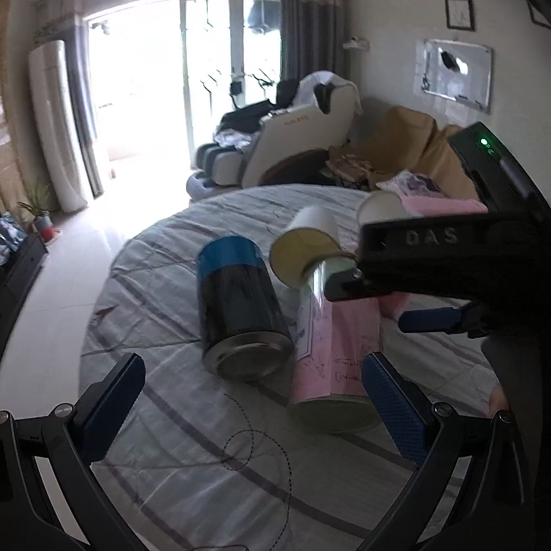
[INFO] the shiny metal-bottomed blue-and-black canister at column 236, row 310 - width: 6.0 cm
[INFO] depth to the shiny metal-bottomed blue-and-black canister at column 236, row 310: 17.2 cm
